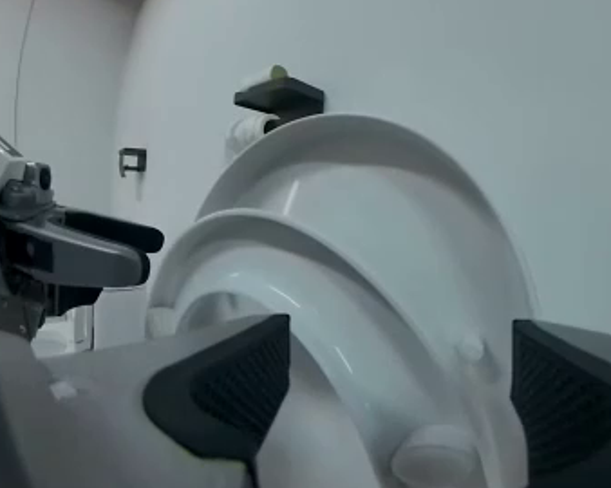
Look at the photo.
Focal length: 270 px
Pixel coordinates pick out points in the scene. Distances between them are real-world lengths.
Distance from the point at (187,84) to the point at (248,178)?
roughly 863 mm
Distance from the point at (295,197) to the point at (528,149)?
roughly 282 mm
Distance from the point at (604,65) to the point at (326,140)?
roughly 352 mm
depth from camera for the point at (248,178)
roughly 283 mm
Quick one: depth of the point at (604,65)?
roughly 147 mm
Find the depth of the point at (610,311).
roughly 196 mm
